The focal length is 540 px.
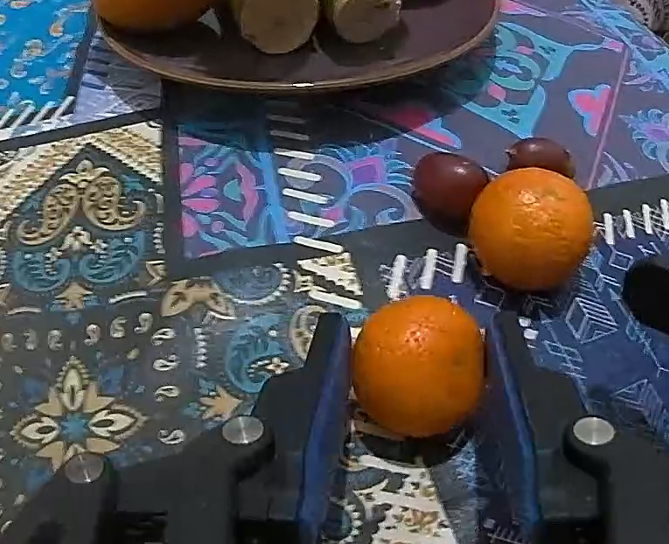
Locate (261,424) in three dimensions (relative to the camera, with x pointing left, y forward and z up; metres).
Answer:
(0.012, 0.085, -0.025)

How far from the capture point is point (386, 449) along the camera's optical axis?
0.129m

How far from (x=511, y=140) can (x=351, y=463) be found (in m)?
0.140

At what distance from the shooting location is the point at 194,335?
0.484 feet

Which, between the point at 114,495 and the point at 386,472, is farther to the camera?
the point at 386,472

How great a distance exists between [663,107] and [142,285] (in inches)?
9.50

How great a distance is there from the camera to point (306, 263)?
0.162 metres

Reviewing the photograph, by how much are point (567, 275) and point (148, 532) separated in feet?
0.406

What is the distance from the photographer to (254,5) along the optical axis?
0.196 meters

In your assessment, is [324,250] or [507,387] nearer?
[507,387]

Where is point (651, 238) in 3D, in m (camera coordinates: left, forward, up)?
(-0.114, 0.171, 0.010)

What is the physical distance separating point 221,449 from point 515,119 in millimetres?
182

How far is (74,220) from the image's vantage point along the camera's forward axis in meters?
0.168

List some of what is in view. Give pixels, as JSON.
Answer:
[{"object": "brown plate", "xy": [419, 49]}]

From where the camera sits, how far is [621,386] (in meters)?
0.136

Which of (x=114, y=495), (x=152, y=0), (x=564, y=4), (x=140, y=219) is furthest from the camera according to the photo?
(x=564, y=4)

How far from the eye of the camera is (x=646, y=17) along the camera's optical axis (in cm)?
58.3

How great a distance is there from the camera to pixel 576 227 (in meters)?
0.137
